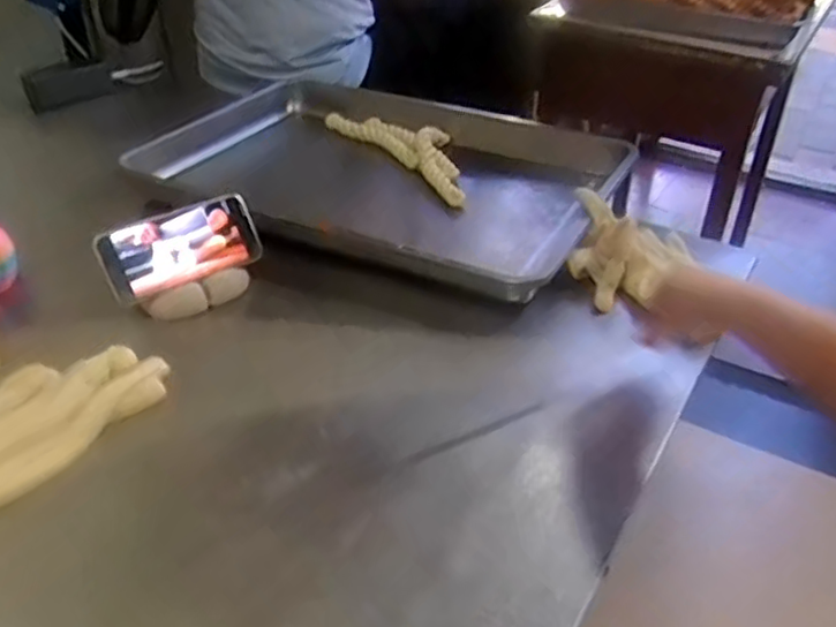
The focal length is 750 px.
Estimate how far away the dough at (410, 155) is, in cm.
104.0
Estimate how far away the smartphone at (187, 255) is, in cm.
75.8
